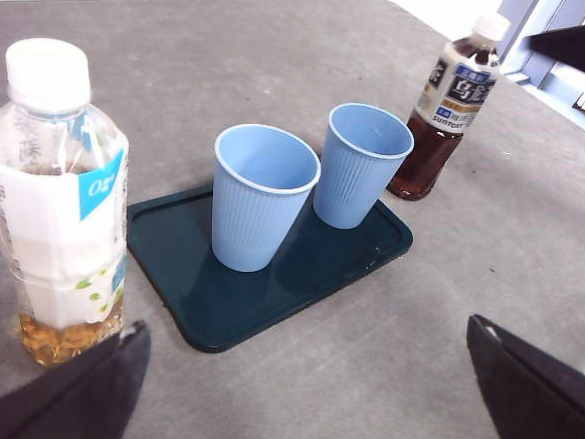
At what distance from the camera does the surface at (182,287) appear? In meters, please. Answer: Its depth is about 0.375 m.
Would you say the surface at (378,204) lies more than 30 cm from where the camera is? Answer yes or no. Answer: Yes
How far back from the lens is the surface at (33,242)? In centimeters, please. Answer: It's roughly 22.4 cm from the lens.
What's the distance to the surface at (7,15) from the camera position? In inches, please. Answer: Estimated at 23.7 in.
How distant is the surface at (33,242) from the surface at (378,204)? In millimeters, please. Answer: Roughly 364 mm in a straight line.
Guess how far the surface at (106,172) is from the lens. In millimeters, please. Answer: Somewhere near 215 mm.
